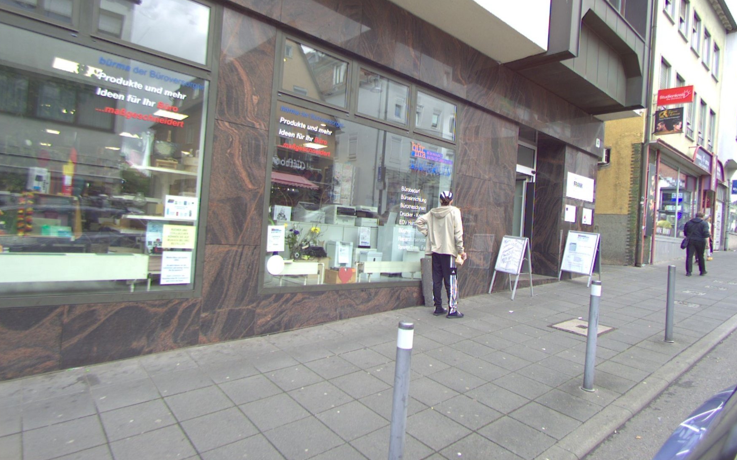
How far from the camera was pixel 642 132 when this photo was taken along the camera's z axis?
1235 cm

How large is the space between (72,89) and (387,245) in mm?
4818

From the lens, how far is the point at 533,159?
971 centimetres

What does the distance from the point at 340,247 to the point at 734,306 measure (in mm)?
6942

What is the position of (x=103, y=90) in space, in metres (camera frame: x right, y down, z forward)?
(-2.23, -1.13, 3.43)

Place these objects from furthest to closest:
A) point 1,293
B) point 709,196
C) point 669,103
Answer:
point 709,196 > point 669,103 > point 1,293

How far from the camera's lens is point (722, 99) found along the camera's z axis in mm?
18430

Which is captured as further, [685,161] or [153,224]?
[685,161]

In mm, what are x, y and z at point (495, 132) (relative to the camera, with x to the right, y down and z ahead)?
(2226, -1640, 7315)

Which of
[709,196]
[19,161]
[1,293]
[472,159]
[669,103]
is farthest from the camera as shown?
[709,196]

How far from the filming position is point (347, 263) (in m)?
6.43

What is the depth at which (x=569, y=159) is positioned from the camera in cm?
926

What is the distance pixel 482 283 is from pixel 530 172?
3.77 meters

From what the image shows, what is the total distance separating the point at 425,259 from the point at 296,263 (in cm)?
214

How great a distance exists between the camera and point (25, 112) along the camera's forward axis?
494 centimetres

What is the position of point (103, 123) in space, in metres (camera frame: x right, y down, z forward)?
(-6.72, -2.60, 10.35)

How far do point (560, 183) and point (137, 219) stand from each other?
8276 millimetres

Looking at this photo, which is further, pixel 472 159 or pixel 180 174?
pixel 472 159

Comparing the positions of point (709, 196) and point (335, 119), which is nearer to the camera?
point (335, 119)

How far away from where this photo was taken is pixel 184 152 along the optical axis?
4782 mm

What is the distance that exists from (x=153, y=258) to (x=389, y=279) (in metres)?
3.47

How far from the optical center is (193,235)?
13.4 ft

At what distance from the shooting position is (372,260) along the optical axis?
577cm
